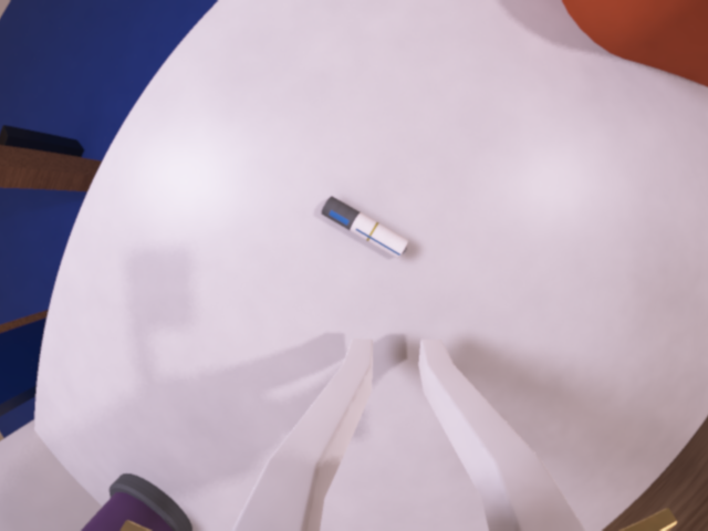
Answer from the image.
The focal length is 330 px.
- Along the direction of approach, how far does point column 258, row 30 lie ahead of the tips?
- Looks like 2.1 inches.
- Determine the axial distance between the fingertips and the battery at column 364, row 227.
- 0.9 inches or so.
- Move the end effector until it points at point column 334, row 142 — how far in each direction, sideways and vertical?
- Shift it 1.2 inches left and 3.8 inches up.
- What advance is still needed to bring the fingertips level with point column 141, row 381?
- Roughly 0.7 inches ahead of the tips.
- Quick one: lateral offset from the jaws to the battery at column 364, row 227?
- Probably 0.6 inches left.
